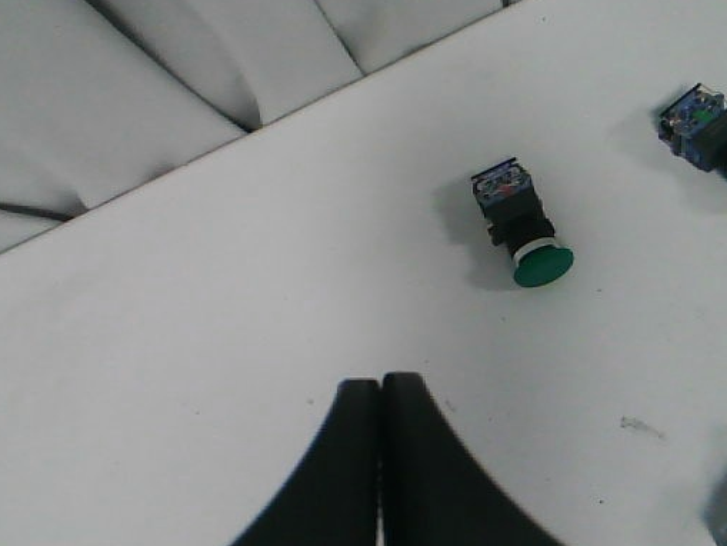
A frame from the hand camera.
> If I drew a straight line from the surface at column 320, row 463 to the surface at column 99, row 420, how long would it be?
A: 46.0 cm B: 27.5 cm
A
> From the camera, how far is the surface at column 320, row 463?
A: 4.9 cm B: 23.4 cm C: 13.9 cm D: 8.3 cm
D
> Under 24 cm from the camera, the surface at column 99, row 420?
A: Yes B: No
B
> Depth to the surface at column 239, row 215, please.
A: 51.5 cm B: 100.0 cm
A
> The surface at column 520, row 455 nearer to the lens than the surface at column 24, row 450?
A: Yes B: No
A
